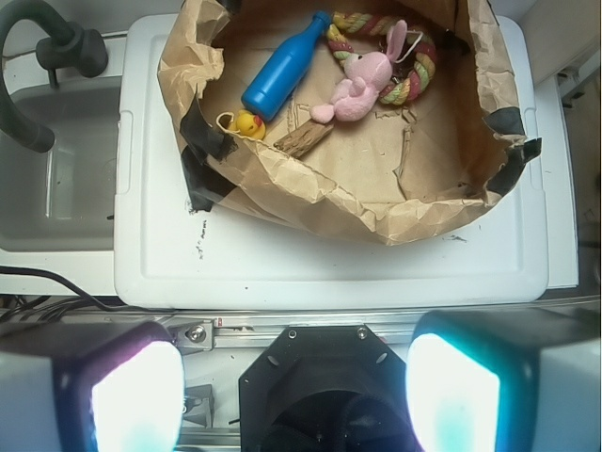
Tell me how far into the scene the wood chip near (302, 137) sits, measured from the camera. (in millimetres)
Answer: About 273 mm.
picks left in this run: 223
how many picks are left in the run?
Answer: 223 picks
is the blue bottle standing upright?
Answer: No, it's lying on its side.
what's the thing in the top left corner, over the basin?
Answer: It's a dark grey faucet.
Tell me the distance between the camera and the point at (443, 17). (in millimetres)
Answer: About 231 mm.
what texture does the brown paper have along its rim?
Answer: crumpled and creased
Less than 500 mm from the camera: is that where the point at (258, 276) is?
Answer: Yes.
